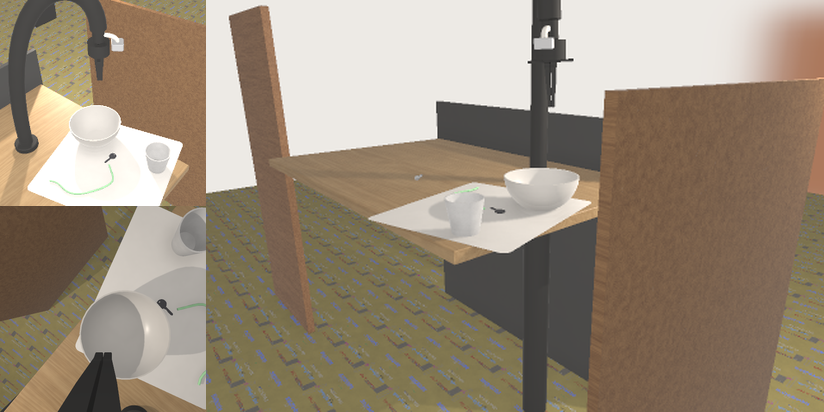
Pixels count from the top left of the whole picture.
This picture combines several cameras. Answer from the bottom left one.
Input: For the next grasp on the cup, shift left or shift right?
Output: right
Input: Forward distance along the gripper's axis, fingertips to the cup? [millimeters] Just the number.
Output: 224
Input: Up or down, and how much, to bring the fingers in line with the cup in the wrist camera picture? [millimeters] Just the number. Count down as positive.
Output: -217
